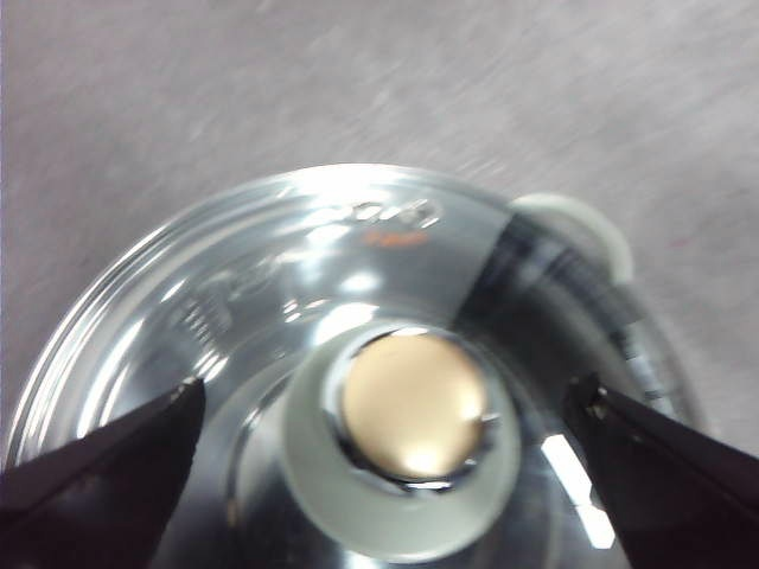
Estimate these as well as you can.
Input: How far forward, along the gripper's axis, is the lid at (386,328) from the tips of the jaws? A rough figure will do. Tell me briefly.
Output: That'd be 2 centimeters.
